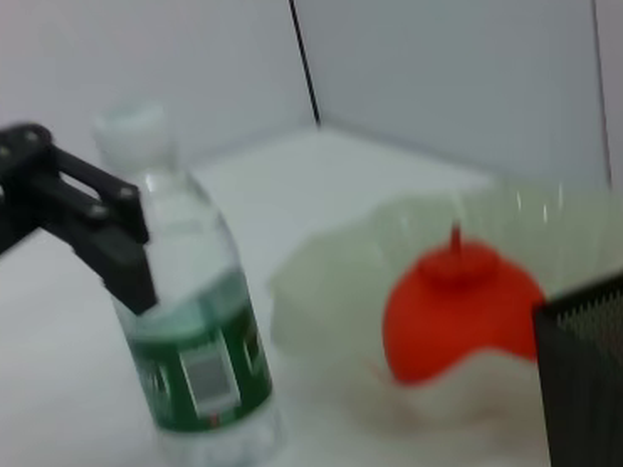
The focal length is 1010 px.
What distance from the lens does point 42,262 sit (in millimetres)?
811

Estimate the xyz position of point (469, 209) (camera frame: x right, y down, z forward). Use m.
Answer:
(0.096, -0.015, 0.612)

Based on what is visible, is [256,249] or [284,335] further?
[256,249]

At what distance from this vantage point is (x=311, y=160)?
35.97 inches

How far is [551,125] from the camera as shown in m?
0.71

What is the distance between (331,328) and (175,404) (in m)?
0.10

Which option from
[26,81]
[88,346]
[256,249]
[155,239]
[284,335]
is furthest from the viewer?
[26,81]

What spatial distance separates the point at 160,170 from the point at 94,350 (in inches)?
9.52

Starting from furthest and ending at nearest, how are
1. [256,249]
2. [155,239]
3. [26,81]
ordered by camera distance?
[26,81]
[256,249]
[155,239]

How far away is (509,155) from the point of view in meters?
0.77

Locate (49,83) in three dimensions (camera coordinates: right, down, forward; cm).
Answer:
(-22.2, -12.8, 89.2)

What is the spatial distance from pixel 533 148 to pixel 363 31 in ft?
0.71

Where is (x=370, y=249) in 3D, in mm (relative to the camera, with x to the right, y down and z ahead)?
(35, 9, 597)

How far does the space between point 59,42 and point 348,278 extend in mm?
429

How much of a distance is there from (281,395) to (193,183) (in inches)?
5.71

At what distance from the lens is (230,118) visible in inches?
38.51

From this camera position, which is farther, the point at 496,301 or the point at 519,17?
the point at 519,17

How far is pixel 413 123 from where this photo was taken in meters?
0.87

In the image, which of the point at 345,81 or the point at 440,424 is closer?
the point at 440,424

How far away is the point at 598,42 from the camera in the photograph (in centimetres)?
64.0

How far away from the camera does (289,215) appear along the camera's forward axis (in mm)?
796

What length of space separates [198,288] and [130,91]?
0.51 meters

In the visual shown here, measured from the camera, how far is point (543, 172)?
0.74 metres
